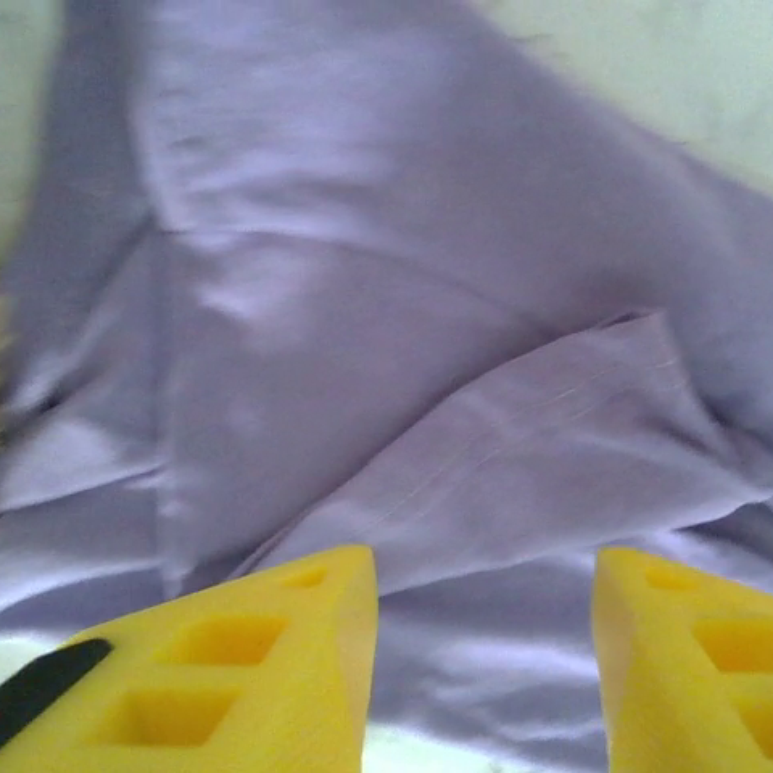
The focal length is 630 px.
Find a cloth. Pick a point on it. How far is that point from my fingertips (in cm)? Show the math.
Where the fingertips would meet: pixel (485, 580), depth ≈ 9.5 cm
Cloth: pixel (350, 281), depth ≈ 17.3 cm
Ahead = object depth - fingertip depth = 17.3 - 9.5 = 7.8 cm
Right of the fingertips ≈ -3.6 cm
Down from the fingertips ≈ -5.8 cm
Distance = √(ahead² + right² + down²) = √(7.8² + (-3.6)² + (-5.8)²) = 10.4 cm
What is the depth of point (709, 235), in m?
0.185
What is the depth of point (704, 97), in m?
0.174
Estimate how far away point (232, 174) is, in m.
0.162
